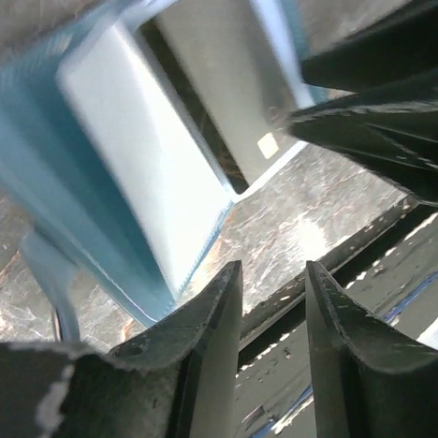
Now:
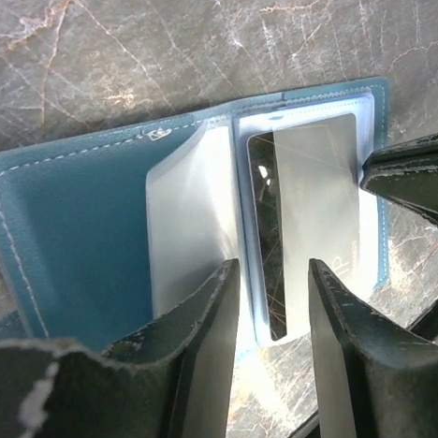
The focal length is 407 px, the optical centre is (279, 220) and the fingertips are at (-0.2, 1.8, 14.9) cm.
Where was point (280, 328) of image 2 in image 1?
[241, 185]
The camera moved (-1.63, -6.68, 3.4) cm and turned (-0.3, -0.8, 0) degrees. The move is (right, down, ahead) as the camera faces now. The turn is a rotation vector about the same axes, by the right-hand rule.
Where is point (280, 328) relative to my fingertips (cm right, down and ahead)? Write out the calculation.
In image 1: (241, 185)
Lens distortion: small
Corrected for the turn = (241, 185) rotated by (0.3, 0.8, 0) degrees = (247, 183)
Disparity in y = 183 - 328 = -145 px
Pixels from centre = 183 - 220 = -37 px
Depth = (focal length × move down - pixels from centre × move ahead) / disparity = (407 × (-6.68) - (-37) × 3.4) / (-145) = (-2718.76 - (-125.8)) / (-145) = -2592.96 / (-145) = 17.9 cm
Right of the camera = (x - centre x) × depth / focal length = (280 - 279) × 17.9 / 407 = 0.0 cm
Down from the camera = (y - centre y) × depth / focal length = (328 - 220) × 17.9 / 407 = 4.7 cm
Offset = (right, down, depth) - fingertips = (0.0, 4.7, 17.9) - (-0.2, 1.8, 14.9) = (0.2, 2.9, 3.0) cm
Is that point where the fingertips would close? no
